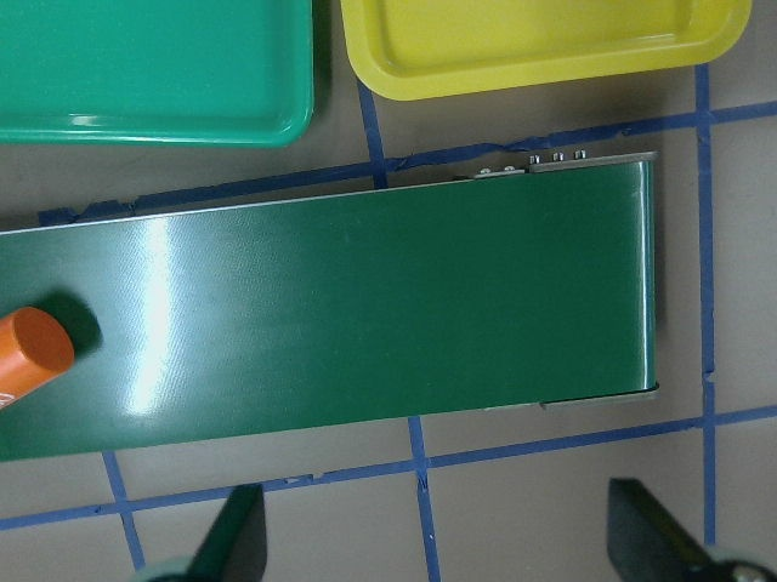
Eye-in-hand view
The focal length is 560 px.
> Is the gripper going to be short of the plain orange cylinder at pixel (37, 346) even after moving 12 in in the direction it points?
No
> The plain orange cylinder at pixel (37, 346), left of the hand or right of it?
Left
